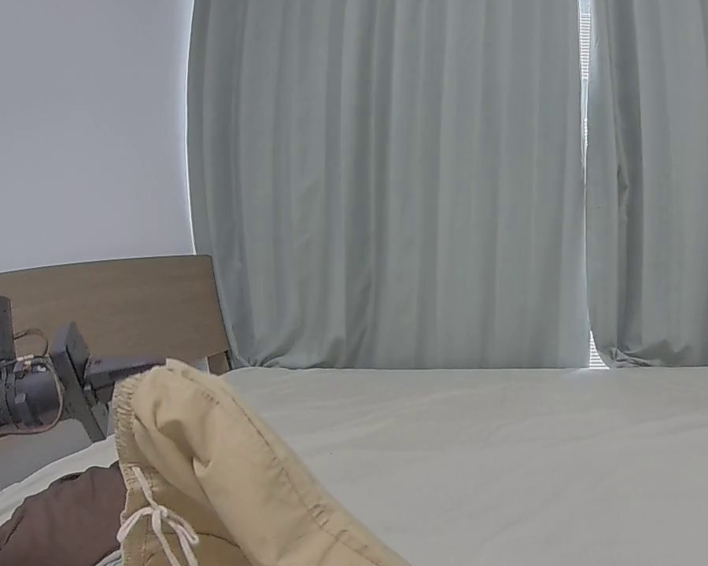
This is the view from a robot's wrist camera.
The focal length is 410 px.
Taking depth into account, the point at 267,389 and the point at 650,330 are 4 ft apart.
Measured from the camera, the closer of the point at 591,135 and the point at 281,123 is the point at 591,135.
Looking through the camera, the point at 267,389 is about 5 ft away.
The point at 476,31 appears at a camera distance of 4 ft.
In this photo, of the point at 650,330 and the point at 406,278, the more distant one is the point at 406,278.
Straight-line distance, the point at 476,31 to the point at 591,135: 2 ft.
